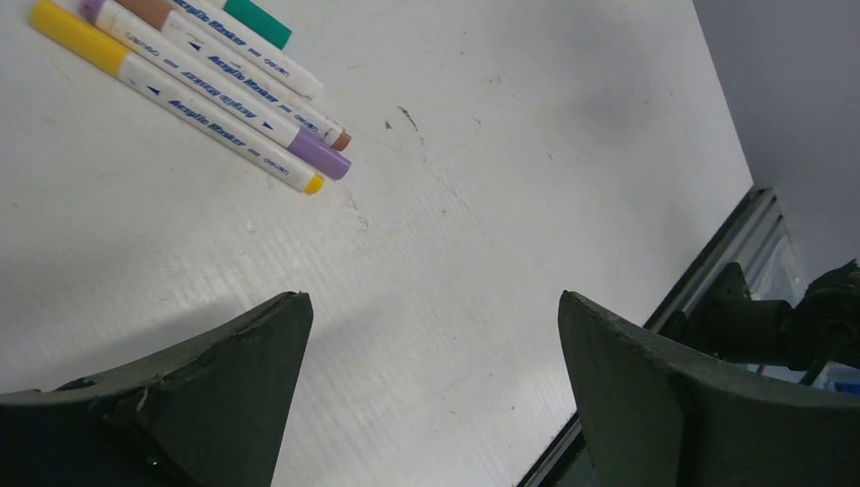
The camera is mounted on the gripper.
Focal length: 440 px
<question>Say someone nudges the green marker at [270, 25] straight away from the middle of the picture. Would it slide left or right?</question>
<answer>Left</answer>
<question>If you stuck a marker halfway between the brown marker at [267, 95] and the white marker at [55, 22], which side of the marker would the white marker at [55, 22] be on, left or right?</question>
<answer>Left</answer>
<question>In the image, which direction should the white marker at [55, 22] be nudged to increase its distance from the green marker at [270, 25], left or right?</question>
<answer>Left</answer>
